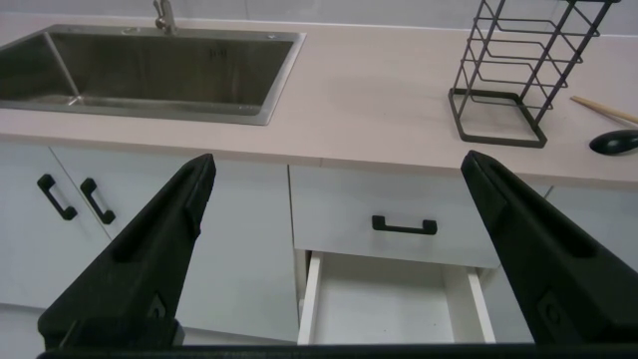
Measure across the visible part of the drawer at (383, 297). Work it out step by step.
True span ≈ 32.4 cm
Opposite edges: (304, 298), (482, 296)
Span in pixels = √((482 - 304)² + (298 - 296)²) = 178 px
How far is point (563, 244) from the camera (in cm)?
8.5
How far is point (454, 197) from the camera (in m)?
0.485
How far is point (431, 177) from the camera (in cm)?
46.1
